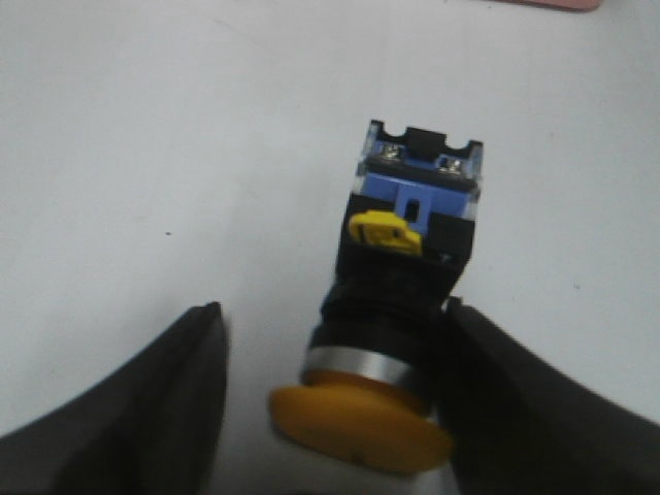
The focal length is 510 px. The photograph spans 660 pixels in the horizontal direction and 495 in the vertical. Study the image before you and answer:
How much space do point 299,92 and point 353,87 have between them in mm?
19

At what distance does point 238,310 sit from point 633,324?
108 mm

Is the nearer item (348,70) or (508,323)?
(508,323)

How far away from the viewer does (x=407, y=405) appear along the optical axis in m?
0.092

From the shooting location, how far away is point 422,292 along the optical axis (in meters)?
0.101

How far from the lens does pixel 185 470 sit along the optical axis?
0.093 m

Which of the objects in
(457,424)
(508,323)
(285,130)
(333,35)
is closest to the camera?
(457,424)

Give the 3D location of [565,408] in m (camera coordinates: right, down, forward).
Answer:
(0.033, 0.026, 0.073)

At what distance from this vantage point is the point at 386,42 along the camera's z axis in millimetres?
189

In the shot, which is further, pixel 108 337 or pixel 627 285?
pixel 627 285

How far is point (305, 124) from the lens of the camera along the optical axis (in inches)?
6.58

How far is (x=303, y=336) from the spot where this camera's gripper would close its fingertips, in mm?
17

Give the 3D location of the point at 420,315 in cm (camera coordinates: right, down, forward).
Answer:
(1.7, 1.7, 9.7)

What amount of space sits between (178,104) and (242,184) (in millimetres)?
38

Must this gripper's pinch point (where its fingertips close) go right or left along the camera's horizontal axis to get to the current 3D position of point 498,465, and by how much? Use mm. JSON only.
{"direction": "right", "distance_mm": 29}

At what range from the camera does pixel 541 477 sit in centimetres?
7.1

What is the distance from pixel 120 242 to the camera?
0.140 m

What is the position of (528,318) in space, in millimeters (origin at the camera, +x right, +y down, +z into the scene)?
(54, 25, 140)

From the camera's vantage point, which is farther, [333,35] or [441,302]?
[333,35]

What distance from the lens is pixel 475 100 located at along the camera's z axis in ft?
0.583

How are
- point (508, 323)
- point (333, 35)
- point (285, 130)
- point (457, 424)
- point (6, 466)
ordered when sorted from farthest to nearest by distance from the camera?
1. point (333, 35)
2. point (285, 130)
3. point (508, 323)
4. point (457, 424)
5. point (6, 466)

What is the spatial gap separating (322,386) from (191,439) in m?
0.027

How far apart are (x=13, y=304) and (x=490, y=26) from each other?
18.5cm

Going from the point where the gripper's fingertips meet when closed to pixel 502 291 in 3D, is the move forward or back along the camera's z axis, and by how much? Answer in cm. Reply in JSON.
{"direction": "forward", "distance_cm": 2.7}

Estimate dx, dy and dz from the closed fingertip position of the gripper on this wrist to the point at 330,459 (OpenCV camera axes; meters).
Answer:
(0.000, 0.020, 0.001)

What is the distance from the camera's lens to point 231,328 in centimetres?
13.1

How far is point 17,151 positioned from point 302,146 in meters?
0.085
